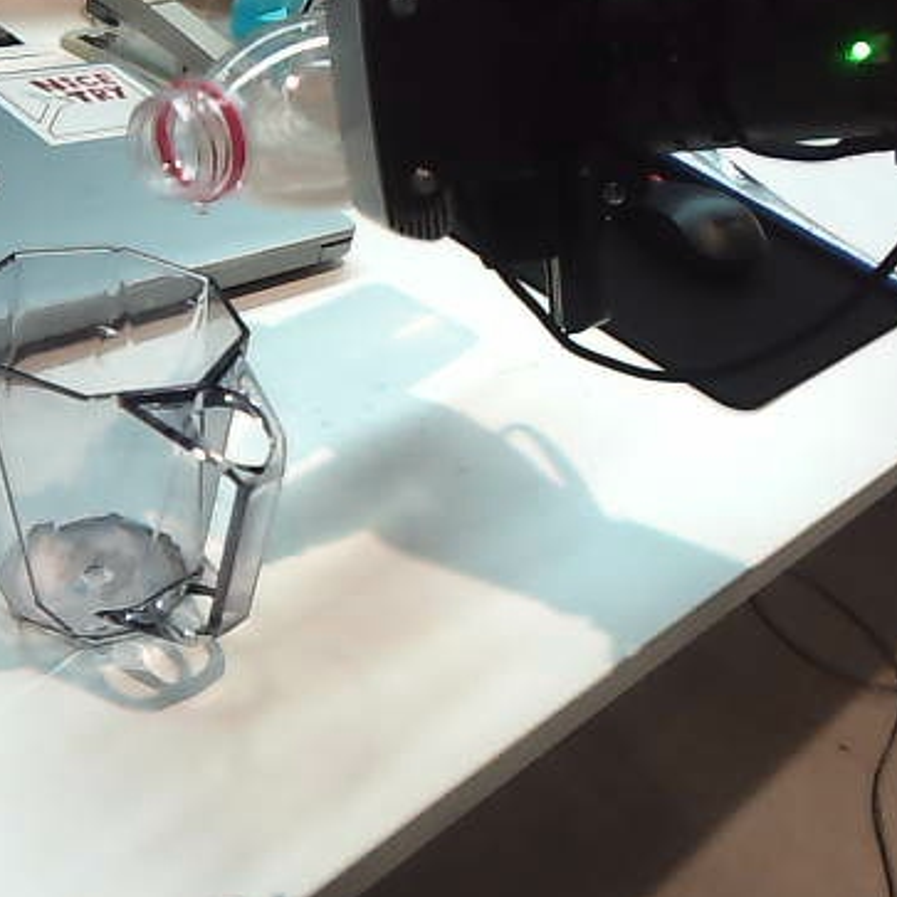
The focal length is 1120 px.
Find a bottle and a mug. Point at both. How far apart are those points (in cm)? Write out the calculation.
Bottle: at (213, 144), depth ≈ 33.3 cm
Mug: at (124, 450), depth ≈ 30.3 cm
Gap in the image plane ≈ 9.4 cm
Depth gap = 33.3 - 30.3 = 3.0 cm
Total distance = √(gap in the image plane² + depth gap²) = √(9.4² + 3.0²) = 9.9 cm
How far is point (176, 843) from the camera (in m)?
0.309
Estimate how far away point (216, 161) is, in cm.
33.5
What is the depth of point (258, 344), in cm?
50.5
